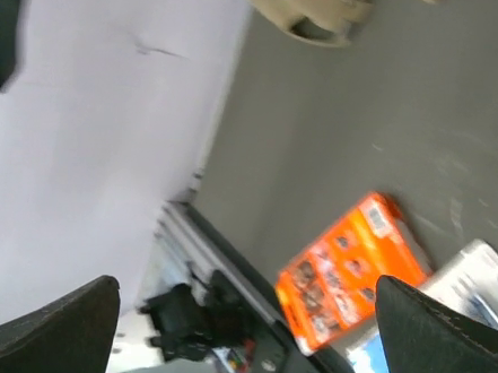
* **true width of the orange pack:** 104 millimetres
